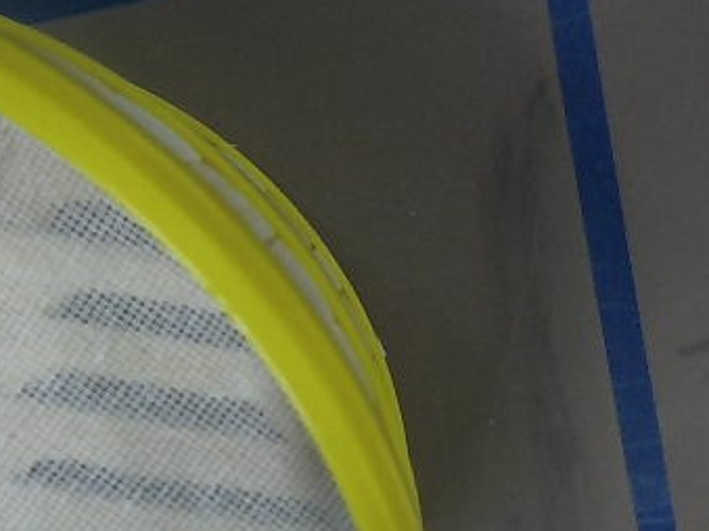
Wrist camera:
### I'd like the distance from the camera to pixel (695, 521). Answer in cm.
24.9cm.

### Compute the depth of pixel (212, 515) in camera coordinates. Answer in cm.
15.6cm.

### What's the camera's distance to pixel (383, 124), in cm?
24.3cm.

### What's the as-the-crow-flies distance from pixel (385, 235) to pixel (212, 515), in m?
0.105m.

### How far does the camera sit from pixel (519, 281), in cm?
24.5cm.

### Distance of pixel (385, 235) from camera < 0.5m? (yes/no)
Yes.

